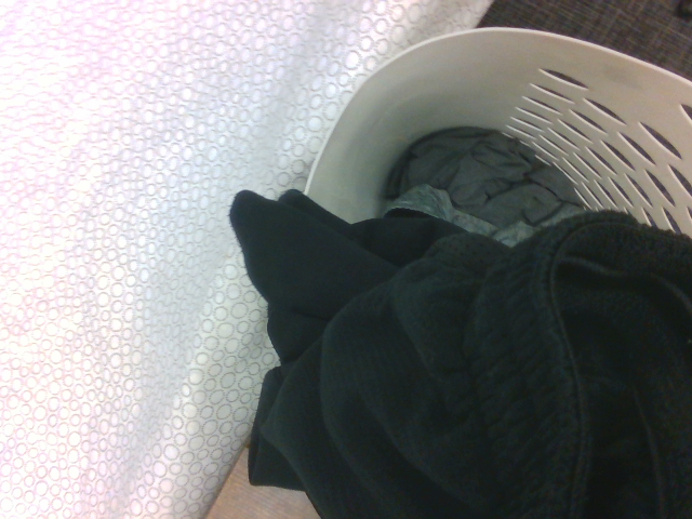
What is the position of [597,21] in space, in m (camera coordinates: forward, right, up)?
(1.232, 0.467, 0.449)

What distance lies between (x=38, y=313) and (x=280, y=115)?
0.376 m

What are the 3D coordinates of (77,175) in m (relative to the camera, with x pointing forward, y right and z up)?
(0.778, -0.317, 0.101)

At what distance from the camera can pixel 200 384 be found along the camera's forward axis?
2.210ft

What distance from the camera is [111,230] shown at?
0.771 m

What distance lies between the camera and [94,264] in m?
0.774

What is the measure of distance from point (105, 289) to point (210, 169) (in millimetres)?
189

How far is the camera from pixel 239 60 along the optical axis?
0.737m

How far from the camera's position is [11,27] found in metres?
0.771

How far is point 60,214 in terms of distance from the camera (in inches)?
30.75

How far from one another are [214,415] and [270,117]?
0.324m

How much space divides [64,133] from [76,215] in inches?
3.85

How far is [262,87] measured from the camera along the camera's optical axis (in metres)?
0.730

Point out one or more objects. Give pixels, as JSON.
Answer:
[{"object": "garment", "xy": [488, 377]}]

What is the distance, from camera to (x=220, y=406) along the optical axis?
2.221ft
